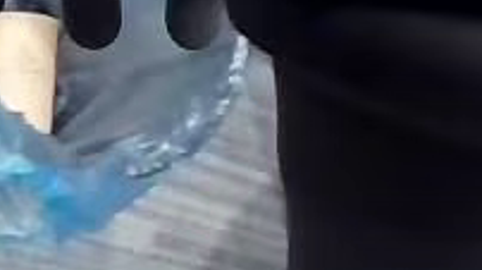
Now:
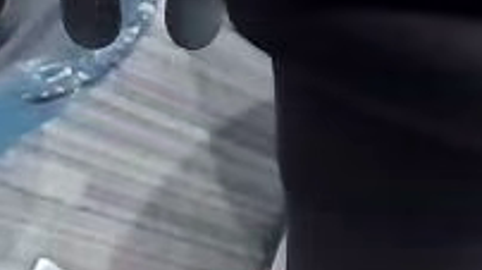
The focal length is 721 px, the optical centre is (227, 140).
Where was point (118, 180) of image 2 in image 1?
[185, 227]
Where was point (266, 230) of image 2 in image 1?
hidden
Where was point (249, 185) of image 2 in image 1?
hidden
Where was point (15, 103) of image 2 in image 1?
[119, 180]
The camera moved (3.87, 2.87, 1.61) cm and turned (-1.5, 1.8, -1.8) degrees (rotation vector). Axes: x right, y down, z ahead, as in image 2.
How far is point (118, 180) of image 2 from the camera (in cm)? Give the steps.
Match in image 1: (185, 227)
Lens distortion: small
Corrected for the turn = (185, 227) rotated by (1.5, -1.8, 1.8) degrees = (160, 206)
Parallax in x = 160 − 118 = 42 px
Pixels from centre = 160 − 227 = -67 px
Depth = (focal length × move right − pixels from centre × move ahead) / parallax = (721 × 3.87 − (-67) × 1.61) / 42 = (2790.27 − (-107.87)) / 42 = 2898.14 / 42 = 69.0 cm
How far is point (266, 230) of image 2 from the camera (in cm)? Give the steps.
Match in image 1: hidden, so can't triangulate
Depth by eye ≈ 79.0 cm
